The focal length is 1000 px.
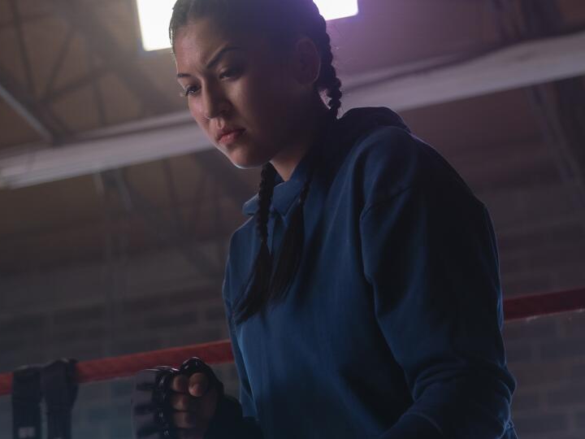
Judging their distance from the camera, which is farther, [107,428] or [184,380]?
[107,428]

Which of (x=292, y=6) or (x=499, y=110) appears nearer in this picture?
(x=292, y=6)

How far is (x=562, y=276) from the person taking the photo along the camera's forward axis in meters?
5.88

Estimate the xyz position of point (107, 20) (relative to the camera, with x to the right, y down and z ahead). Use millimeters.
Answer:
(-879, -944, 4759)

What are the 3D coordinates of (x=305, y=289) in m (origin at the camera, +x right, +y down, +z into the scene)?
(0.01, 0.06, 0.85)

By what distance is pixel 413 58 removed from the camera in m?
5.02

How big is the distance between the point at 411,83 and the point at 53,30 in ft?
6.02

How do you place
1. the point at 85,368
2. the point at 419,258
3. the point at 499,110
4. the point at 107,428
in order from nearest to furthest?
the point at 419,258
the point at 85,368
the point at 499,110
the point at 107,428

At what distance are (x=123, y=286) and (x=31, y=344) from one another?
3.02ft

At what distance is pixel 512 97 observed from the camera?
211 inches

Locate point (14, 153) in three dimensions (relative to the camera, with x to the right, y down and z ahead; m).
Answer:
(-1.27, -0.30, 4.54)

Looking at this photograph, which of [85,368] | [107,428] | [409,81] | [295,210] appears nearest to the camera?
[295,210]

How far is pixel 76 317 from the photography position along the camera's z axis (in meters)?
7.02

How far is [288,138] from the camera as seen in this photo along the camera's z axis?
2.96ft

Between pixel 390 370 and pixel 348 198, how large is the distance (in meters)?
0.14

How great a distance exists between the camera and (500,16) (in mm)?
4054

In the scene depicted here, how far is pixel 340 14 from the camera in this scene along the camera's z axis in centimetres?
411

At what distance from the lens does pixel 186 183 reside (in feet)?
20.3

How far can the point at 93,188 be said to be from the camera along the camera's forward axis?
20.2 ft

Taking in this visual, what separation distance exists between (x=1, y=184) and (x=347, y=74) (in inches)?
64.7

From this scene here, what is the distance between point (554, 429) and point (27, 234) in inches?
144

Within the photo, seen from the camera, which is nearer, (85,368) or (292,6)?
(292,6)

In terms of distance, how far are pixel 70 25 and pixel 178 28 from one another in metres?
3.94
